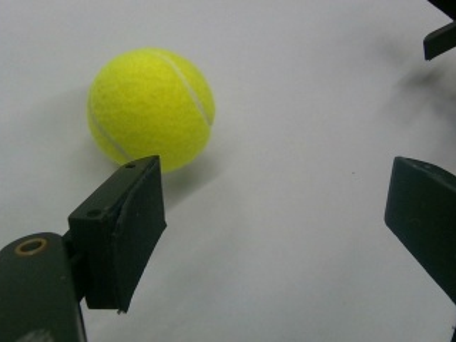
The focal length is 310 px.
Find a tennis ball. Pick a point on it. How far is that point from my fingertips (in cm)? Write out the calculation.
Where the fingertips would meet: at (271, 176), depth ≈ 11.2 cm
Tennis ball: at (150, 116), depth ≈ 13.9 cm
Forward = object depth - fingertip depth = 13.9 - 11.2 = 2.7 cm
Right of the fingertips ≈ -5.2 cm
Down from the fingertips ≈ -2.7 cm
Distance = √(forward² + right² + down²) = √(2.7² + (-5.2)² + (-2.7)²) = 6.5 cm
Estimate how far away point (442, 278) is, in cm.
7.7
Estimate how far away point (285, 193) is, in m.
0.212
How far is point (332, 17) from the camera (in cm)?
33.8
